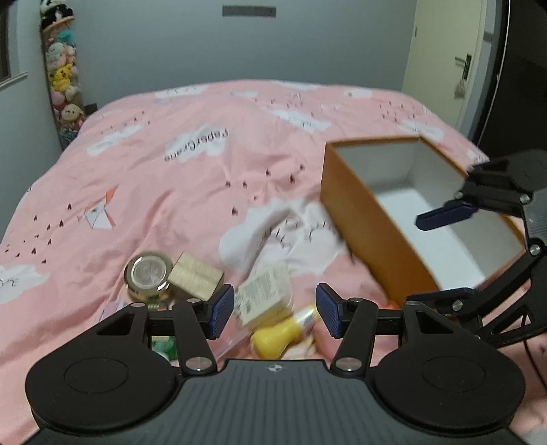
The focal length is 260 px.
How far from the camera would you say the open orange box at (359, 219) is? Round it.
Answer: Approximately 33 cm.
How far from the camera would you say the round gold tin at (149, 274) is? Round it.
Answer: Approximately 31 cm.
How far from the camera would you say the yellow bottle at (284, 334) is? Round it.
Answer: Approximately 26 cm.
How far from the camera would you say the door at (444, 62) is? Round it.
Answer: Approximately 157 cm.
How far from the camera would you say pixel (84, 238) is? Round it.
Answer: Approximately 35 cm.
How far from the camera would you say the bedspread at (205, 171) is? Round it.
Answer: Approximately 52 cm.
